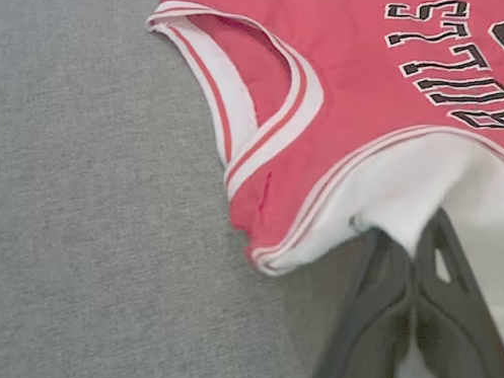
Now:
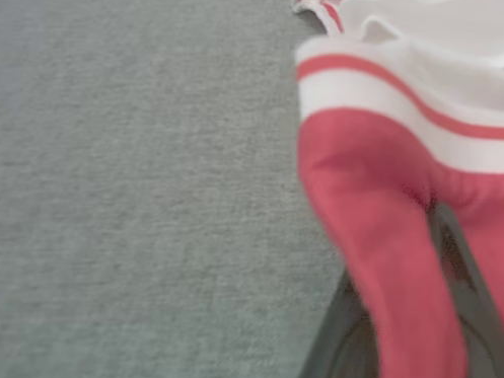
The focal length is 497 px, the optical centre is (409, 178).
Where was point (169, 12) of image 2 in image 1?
[49, 40]
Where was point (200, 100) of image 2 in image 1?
[105, 97]
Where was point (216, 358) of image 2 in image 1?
[172, 211]
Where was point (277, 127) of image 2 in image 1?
[162, 106]
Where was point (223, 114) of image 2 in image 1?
[125, 103]
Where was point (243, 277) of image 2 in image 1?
[172, 178]
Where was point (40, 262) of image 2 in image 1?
[49, 192]
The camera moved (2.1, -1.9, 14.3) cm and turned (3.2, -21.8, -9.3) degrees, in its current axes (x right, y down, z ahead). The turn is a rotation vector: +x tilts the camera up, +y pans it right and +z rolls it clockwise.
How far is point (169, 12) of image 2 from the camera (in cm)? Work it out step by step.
Same point in image 1: (49, 40)
Lens distortion: too large to triangulate
Depth by eye ≈ 19.3 cm
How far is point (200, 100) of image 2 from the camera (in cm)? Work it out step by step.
Same point in image 1: (105, 97)
Lens distortion: small
Corrected for the turn = (105, 97) rotated by (-3.2, 21.8, 9.3) degrees = (337, 107)
Shift in x = 337 − 200 = 137 px
Pixels from centre = 337 − 409 = -72 px
Depth = (focal length × move right − pixels from centre × move ahead) ÷ shift = (497 × 2.1 − (-72) × 14.3) ÷ 137 = (1043.7 − (-1029.6)) ÷ 137 = 2073.3 ÷ 137 = 15.1 cm
